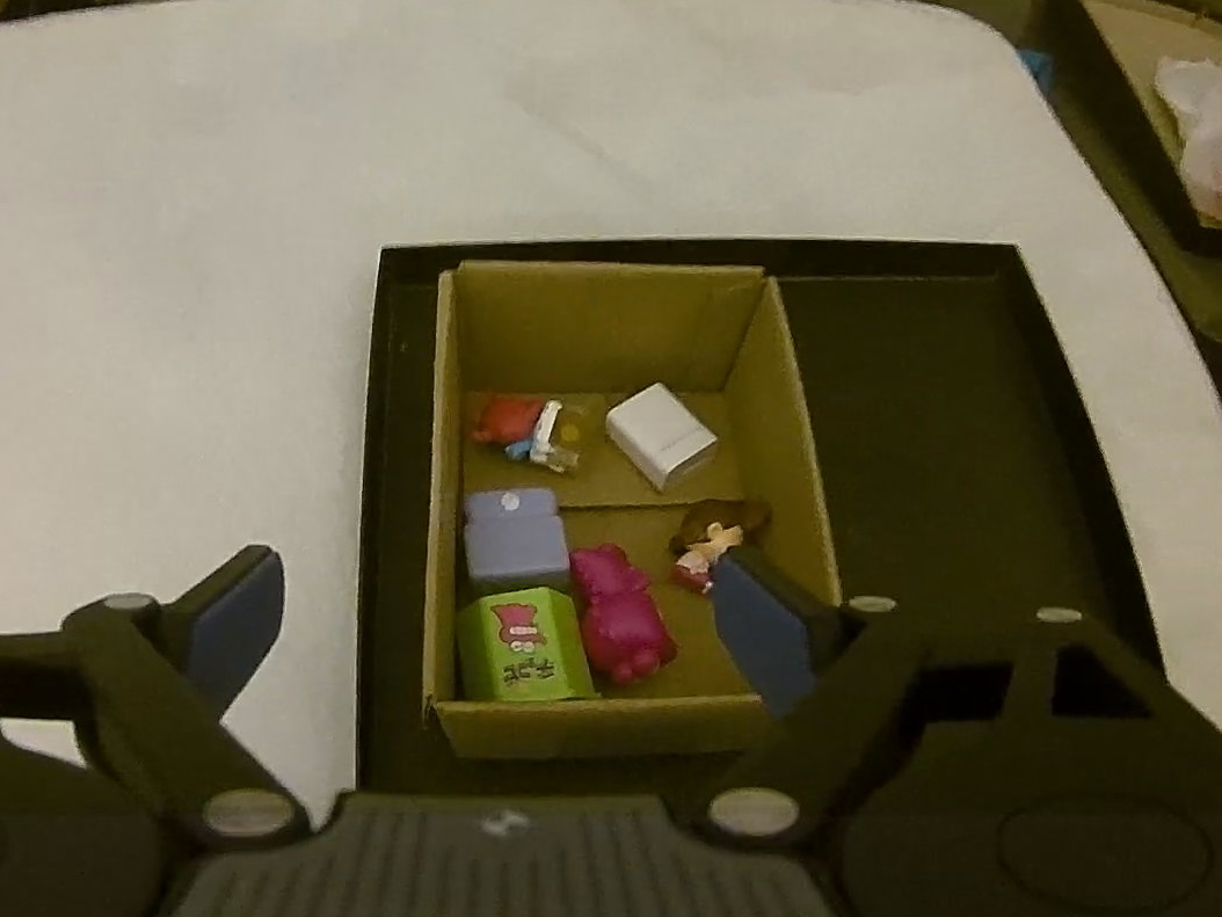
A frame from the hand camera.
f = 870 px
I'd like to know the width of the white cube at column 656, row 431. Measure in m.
~0.047 m.

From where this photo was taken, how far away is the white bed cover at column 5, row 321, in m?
~0.481 m.

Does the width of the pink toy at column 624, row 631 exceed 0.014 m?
Yes.

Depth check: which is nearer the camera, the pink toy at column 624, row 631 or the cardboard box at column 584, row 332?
The pink toy.

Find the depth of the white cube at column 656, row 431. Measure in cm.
~40.3 cm.

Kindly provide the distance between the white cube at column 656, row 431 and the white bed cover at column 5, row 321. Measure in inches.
~15.7 in.

